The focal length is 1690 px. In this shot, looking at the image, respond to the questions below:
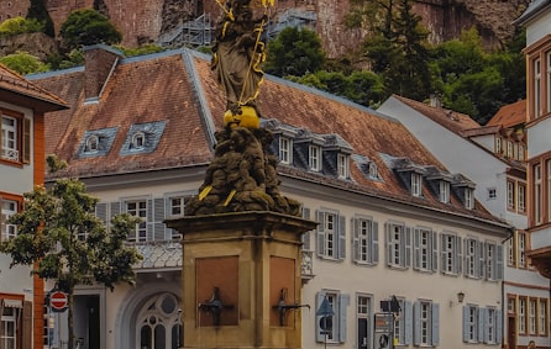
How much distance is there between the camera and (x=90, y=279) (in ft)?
144

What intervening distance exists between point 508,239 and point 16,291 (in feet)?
94.8

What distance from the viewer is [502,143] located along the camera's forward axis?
73462 mm

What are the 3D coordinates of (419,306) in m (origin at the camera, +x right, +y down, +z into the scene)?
(5.19, 4.77, 61.70)

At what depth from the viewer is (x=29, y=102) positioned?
157ft

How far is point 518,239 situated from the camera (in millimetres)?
71708

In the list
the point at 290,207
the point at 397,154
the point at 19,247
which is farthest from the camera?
the point at 397,154

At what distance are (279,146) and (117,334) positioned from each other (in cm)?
798

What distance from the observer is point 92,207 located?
146ft

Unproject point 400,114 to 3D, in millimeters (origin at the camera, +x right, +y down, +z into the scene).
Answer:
(5215, -2530, 70724)

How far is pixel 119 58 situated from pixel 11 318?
15.2 m

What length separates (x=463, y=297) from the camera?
214ft

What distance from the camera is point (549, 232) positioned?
42874mm

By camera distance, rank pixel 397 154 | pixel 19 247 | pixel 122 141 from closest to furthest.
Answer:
pixel 19 247 < pixel 122 141 < pixel 397 154

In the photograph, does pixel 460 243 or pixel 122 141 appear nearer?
pixel 122 141

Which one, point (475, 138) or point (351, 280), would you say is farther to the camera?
point (475, 138)

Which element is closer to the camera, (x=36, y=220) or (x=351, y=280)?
(x=36, y=220)

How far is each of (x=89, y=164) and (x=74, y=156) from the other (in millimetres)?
1218

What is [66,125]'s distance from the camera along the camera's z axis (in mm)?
57467

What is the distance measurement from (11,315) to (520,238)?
31019 millimetres

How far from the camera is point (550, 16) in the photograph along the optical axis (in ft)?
142

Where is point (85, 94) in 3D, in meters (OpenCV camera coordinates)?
(-6.58, -2.78, 58.25)

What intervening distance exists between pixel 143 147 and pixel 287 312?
33.7 m
